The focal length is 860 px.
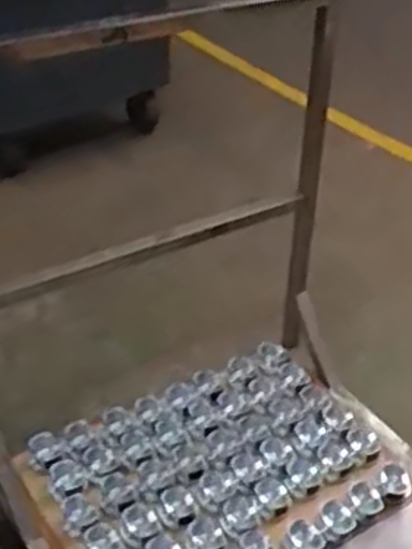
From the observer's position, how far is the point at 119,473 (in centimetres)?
162.9

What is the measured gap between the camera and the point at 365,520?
4.997 ft

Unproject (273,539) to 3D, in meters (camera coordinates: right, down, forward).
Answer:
(0.118, 0.466, 1.487)

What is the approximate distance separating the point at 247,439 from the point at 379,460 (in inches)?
10.35

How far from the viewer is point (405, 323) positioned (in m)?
1.965

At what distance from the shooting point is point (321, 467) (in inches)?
63.73

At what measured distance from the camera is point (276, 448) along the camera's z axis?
167.1cm

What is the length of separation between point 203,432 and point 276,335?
18.48 inches

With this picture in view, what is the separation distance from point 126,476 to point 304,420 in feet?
1.211

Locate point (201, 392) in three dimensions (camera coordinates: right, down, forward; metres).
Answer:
(-0.008, 0.246, 1.783)

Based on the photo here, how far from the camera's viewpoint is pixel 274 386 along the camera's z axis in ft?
5.892

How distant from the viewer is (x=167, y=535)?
1.505m

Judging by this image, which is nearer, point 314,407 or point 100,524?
point 100,524

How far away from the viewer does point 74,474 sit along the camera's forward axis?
1.631m

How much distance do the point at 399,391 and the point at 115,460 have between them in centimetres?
72.2

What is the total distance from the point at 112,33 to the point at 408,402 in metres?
1.134

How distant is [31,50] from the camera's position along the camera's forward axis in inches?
51.38

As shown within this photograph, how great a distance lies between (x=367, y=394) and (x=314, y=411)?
0.306 metres

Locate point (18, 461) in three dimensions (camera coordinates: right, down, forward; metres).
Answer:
(-0.361, 0.364, 1.699)
